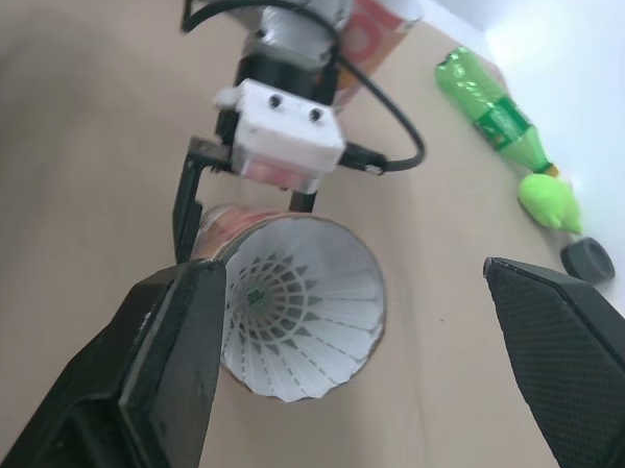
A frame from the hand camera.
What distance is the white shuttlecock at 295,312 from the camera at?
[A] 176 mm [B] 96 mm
A
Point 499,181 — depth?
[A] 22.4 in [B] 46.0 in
A
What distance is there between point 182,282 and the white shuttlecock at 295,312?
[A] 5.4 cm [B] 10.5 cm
B
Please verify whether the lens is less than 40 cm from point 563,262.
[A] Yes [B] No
B
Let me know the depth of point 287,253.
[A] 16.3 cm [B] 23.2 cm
A
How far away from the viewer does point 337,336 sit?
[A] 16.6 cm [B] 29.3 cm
A
